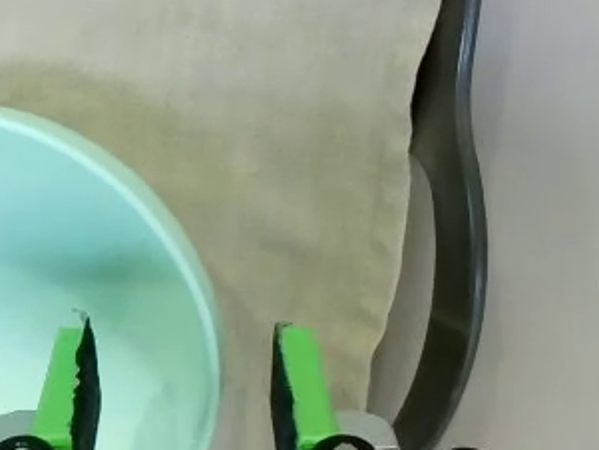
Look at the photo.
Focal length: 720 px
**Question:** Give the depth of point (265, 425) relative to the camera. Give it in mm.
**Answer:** 204 millimetres

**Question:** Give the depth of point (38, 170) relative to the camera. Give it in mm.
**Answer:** 156 millimetres

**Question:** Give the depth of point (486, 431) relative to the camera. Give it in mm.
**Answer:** 218 millimetres

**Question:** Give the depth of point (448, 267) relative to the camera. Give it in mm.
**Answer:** 166 millimetres

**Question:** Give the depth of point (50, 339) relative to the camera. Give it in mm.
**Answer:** 175 millimetres

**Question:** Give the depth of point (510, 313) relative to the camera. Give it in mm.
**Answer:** 204 millimetres

